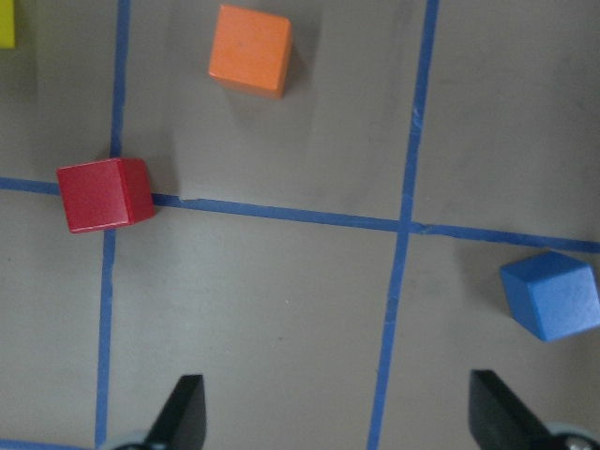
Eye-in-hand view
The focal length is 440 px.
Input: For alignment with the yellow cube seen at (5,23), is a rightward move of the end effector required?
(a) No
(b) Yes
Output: a
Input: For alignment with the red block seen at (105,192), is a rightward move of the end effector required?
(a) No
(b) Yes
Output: a
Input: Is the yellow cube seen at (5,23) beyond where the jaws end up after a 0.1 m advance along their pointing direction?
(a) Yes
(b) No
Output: a
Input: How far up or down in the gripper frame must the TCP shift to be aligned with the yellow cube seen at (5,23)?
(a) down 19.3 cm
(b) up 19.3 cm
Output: b
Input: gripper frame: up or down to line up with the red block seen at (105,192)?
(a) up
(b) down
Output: a
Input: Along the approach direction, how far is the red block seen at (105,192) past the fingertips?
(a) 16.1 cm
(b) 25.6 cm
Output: a
